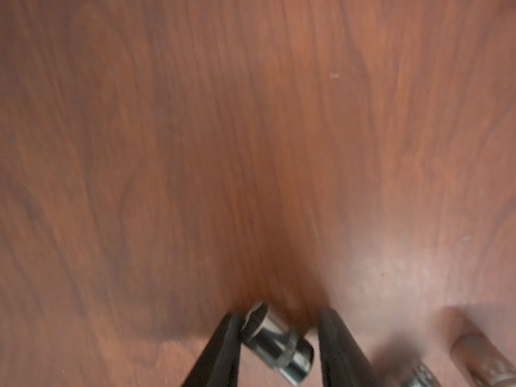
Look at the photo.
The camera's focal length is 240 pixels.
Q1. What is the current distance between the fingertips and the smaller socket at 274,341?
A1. 1.2cm.

